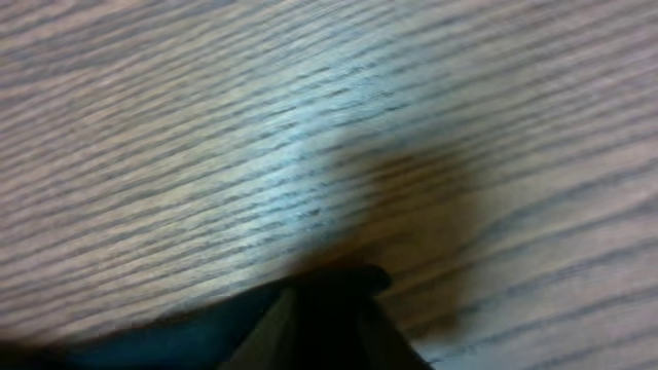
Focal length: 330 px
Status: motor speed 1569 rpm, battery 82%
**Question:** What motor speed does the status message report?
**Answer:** 1569 rpm

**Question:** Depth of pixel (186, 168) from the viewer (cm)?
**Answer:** 10.5 centimetres.

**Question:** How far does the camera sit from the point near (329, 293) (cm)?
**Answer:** 9.9 centimetres.

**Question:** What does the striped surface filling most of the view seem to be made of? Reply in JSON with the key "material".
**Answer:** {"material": "wood or wood-look laminate"}

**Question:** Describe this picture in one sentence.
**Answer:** A blurry close-up of a brownish-grey surface with dark, wood-like grain lines and a patch of glare, with a dark shape and its shadow at the bottom.

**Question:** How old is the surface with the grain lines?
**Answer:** Can't tell from the photo.

